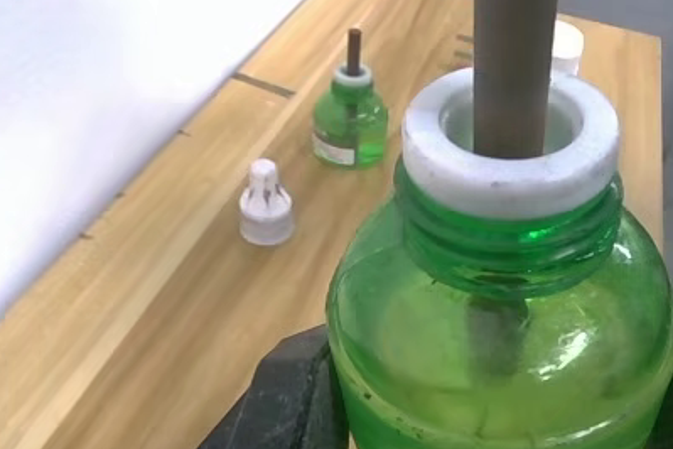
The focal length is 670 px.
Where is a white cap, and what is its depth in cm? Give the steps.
Pixel: (265, 203)
Edges: (267, 159), (267, 245)
Size in pixels = 245 − 159 = 86 px
Physical size ≈ 4.3 cm
Depth = focal length × physical size / size in pixels = 670 × 4.3 / 86 = 33.5 cm
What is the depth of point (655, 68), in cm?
62.0
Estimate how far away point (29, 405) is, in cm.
25.8
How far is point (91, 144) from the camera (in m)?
0.331
